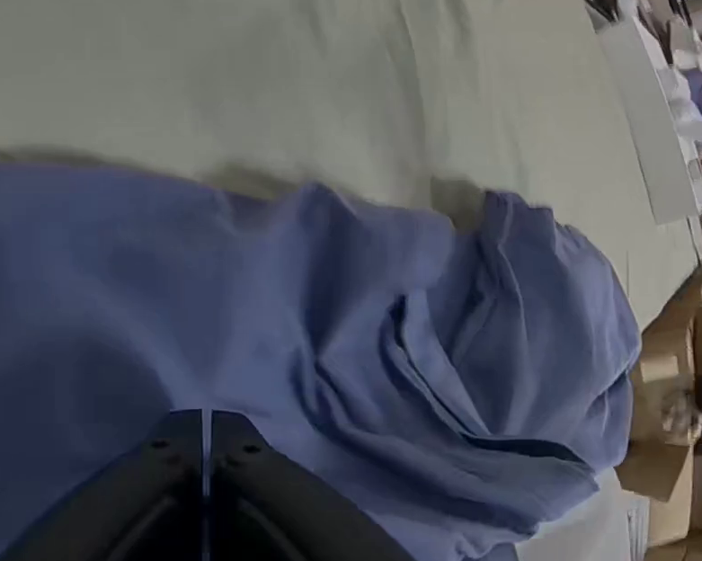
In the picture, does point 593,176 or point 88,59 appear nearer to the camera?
point 88,59

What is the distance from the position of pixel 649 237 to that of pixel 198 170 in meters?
0.598

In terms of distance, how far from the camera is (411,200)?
24.3 cm

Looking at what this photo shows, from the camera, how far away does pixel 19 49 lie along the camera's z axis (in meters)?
0.125

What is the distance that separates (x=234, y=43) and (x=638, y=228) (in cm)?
53.1

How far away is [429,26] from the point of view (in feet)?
0.952

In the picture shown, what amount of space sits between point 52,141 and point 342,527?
0.436ft

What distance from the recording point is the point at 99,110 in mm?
143

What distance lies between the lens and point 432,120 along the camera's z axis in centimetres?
27.0

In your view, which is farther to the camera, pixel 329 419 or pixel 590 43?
pixel 590 43

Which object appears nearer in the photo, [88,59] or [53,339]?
[53,339]

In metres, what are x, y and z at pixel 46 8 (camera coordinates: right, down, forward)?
(-0.099, -0.091, 0.132)

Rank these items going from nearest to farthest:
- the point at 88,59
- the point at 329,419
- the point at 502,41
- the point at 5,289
the point at 5,289 < the point at 88,59 < the point at 329,419 < the point at 502,41

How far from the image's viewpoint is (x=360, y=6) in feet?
0.812

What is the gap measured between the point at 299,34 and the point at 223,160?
0.265 ft

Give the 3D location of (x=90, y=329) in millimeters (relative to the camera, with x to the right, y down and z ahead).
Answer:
(-69, 15, 125)

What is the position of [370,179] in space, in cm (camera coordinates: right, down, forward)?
(1.0, -4.5, 22.6)

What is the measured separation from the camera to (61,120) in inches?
5.28

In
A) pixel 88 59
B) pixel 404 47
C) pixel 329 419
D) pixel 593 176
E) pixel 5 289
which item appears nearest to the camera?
pixel 5 289

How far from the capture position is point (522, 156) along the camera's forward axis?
34.3 cm

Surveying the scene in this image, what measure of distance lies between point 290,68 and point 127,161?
0.090m

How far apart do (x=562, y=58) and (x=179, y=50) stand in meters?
0.435

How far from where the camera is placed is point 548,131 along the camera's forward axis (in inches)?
15.38
